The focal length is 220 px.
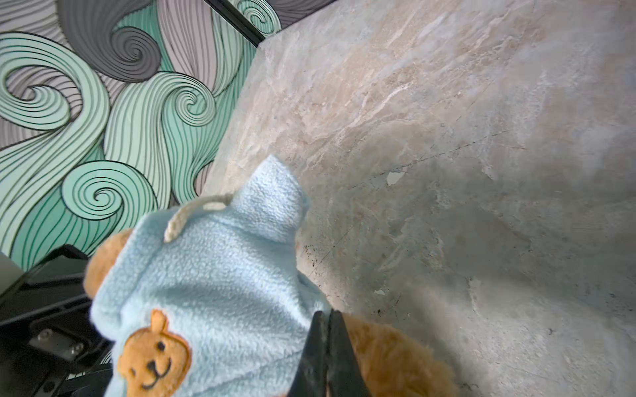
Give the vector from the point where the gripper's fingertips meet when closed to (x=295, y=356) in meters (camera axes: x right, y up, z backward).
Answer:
(-0.013, -0.017, -0.005)

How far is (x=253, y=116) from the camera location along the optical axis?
537 millimetres

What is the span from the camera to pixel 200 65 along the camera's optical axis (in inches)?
24.25

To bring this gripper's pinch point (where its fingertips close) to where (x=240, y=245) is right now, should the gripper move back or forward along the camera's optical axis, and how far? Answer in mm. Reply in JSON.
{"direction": "forward", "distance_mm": 21}

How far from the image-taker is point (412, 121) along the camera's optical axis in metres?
0.25

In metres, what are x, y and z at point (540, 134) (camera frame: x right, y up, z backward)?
(0.165, 0.044, -0.173)

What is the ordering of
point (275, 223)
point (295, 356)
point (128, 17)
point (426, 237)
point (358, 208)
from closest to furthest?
point (295, 356), point (275, 223), point (426, 237), point (358, 208), point (128, 17)

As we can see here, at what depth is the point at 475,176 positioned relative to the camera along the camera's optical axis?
0.20 meters

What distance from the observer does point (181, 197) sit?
2.106 ft

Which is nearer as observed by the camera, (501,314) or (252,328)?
(252,328)

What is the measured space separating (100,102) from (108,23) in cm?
15.8

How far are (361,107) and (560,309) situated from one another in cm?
26.8

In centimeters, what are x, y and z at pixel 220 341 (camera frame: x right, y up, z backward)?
(-4.9, -6.3, -10.2)

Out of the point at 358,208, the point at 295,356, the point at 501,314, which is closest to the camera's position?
the point at 295,356

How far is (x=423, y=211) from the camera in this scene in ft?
0.71

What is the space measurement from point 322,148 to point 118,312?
0.919 feet

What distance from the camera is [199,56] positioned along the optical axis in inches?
24.05

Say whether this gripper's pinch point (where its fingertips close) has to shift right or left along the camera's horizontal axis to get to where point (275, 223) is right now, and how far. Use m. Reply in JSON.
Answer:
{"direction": "left", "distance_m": 0.028}

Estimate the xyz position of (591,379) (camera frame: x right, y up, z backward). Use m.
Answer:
(0.151, -0.099, -0.127)

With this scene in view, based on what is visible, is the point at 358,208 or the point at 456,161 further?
the point at 358,208

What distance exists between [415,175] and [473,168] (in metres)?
0.05

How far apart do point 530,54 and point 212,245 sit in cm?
28.4

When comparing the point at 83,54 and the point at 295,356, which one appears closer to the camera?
the point at 295,356

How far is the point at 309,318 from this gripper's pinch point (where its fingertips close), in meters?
0.01

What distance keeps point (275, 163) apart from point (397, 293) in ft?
0.53

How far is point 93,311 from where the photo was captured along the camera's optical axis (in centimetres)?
10.2

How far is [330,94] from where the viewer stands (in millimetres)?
365
